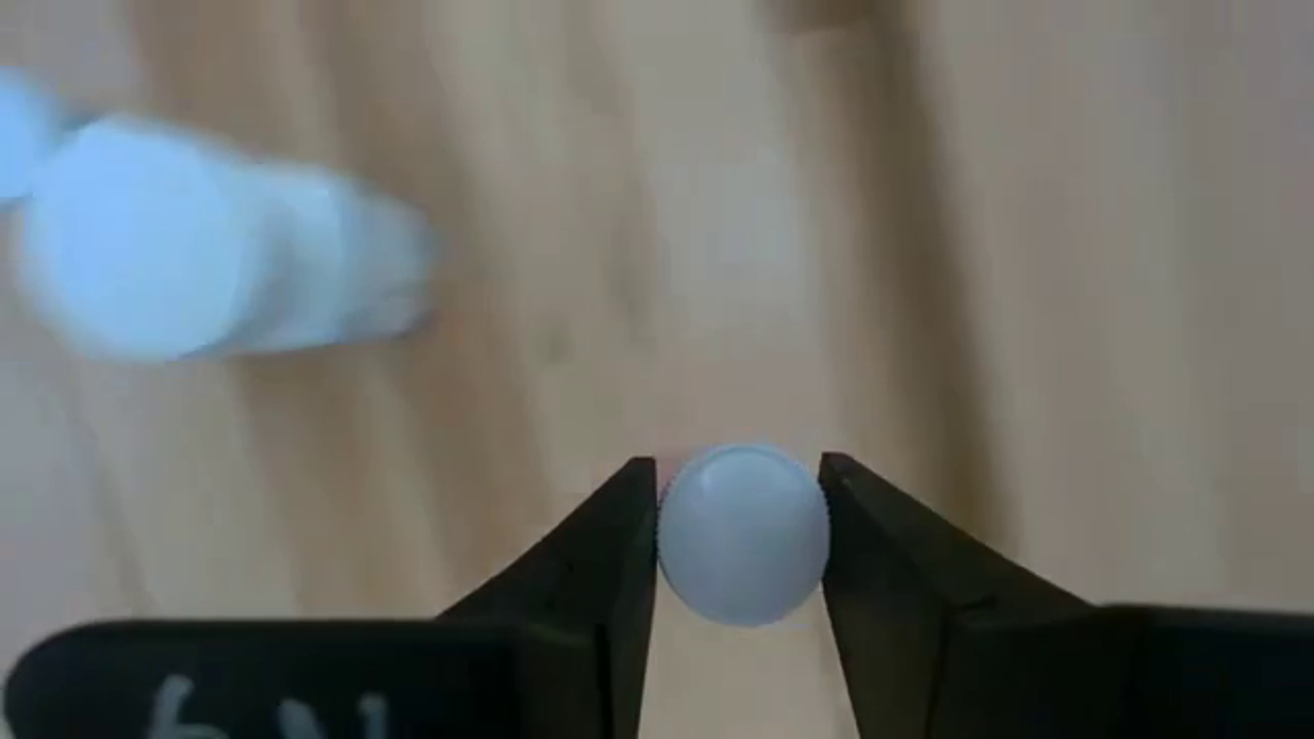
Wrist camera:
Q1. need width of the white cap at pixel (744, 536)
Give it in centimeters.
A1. 2.4 centimeters.

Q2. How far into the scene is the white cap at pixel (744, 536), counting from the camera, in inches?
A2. 3.6 inches.

